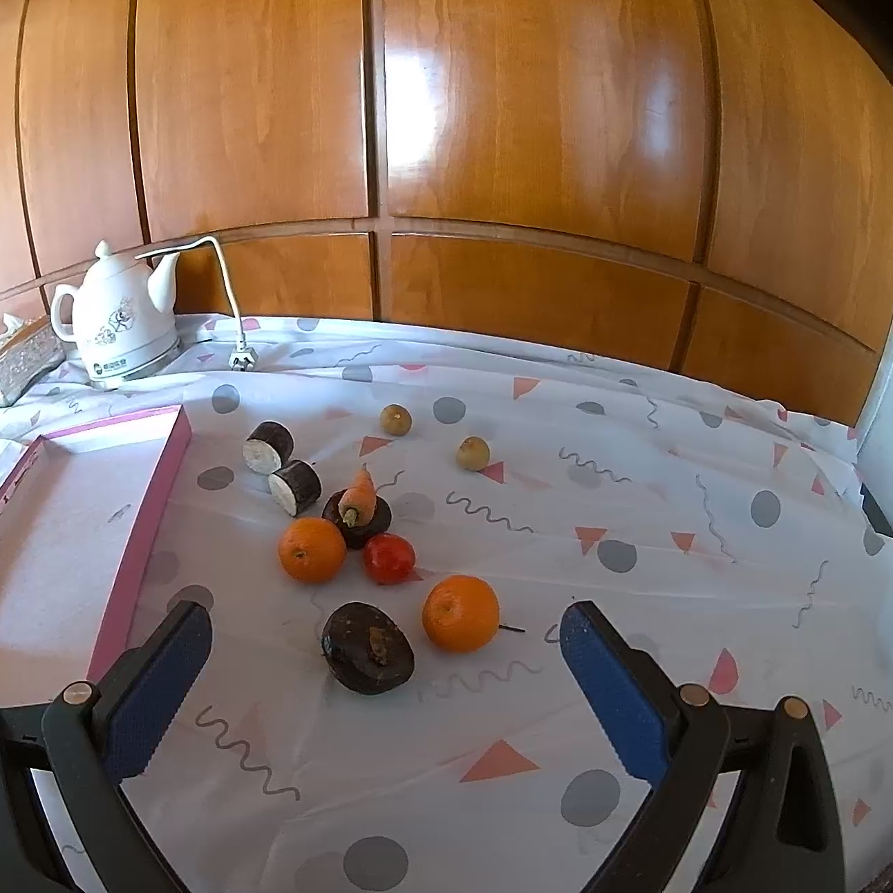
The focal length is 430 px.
### If the robot grabbed the carrot when it meant to grab the white floral kettle, did it err to the right or left?
right

### Drag the white floral kettle horizontally toward the nearest side edge of the frame. Which of its sides is at the back, left or right?
right

### If this scene were split into depth-ordered layers for compositing, would the layer for the carrot sit above the layer for the white floral kettle?
yes

### Would a camera move just long enough to touch the small orange @ (461, 614) be too short to touch the white floral kettle?
yes

